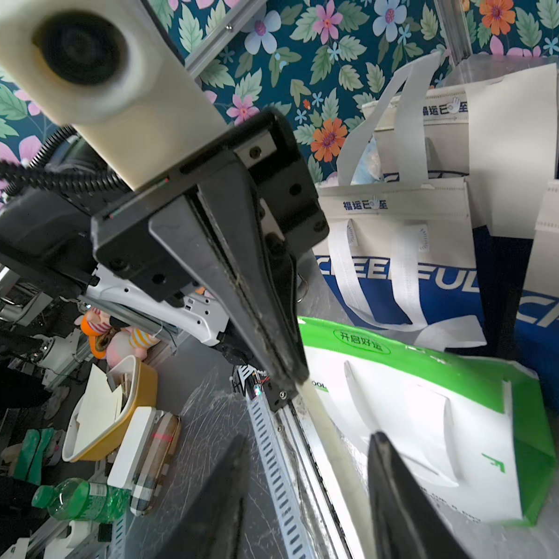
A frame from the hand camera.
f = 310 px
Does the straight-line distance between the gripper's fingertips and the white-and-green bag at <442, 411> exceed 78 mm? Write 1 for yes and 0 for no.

1

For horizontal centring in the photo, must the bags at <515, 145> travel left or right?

Left.

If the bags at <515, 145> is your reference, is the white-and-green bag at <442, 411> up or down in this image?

Down.

